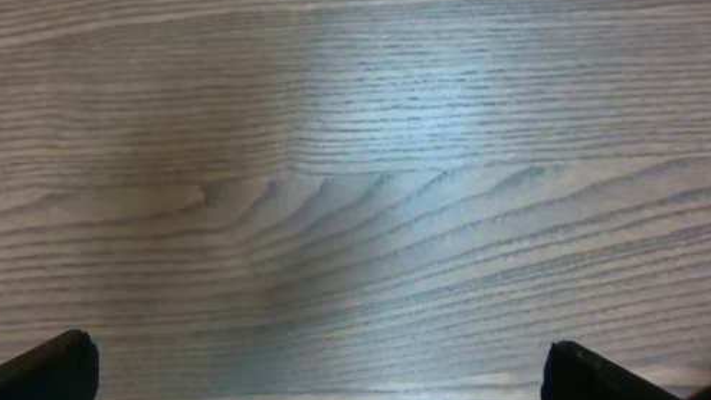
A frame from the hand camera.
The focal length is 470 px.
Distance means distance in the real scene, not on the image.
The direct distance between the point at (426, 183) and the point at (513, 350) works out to 0.109 m.
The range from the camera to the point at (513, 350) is 0.274 m.
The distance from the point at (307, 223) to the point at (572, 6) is 0.184 m.
